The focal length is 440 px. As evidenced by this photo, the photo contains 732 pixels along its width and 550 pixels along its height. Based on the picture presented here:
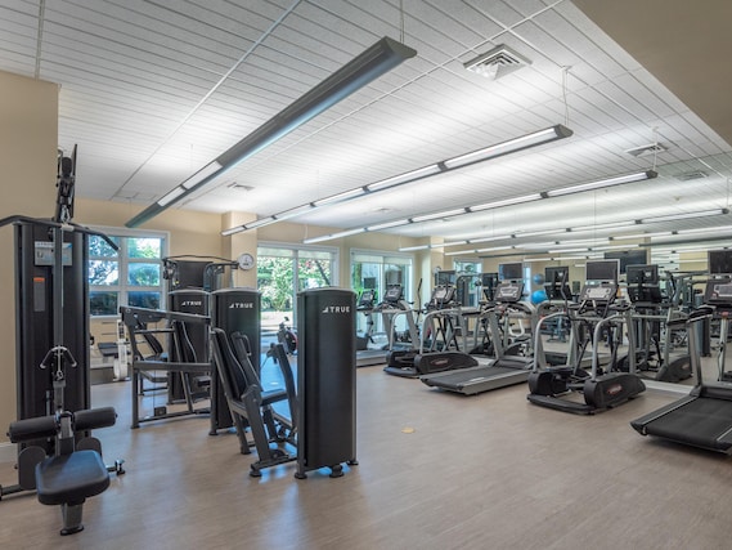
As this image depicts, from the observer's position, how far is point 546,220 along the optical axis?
1199 cm

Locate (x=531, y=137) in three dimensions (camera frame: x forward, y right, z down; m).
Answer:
(4.36, 1.67, -1.39)

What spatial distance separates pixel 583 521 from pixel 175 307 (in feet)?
16.6

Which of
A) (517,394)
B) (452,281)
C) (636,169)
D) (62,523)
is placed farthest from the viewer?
(452,281)

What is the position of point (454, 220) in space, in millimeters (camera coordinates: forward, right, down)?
(12032, 2458, -1495)

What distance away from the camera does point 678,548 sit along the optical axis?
227 centimetres

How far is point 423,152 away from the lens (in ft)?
21.3

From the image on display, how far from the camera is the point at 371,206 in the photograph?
1008 centimetres

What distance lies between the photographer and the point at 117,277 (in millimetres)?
9571

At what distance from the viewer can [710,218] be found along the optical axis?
25.8 ft

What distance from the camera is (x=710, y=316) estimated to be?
489 cm

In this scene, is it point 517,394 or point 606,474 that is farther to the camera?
point 517,394

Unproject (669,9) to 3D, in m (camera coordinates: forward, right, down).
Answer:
(2.78, 1.97, -1.72)

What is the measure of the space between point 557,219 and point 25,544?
12039 millimetres

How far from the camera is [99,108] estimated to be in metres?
5.01

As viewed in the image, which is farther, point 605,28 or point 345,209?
point 345,209

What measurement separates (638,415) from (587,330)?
1642 millimetres

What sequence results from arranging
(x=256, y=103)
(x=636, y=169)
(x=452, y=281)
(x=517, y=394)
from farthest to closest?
(x=452, y=281), (x=636, y=169), (x=517, y=394), (x=256, y=103)

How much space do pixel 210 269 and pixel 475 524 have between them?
561 cm

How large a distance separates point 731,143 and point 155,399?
26.4 ft

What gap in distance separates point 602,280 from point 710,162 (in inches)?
111

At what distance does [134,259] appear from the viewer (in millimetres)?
9758

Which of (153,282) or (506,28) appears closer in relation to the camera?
(506,28)
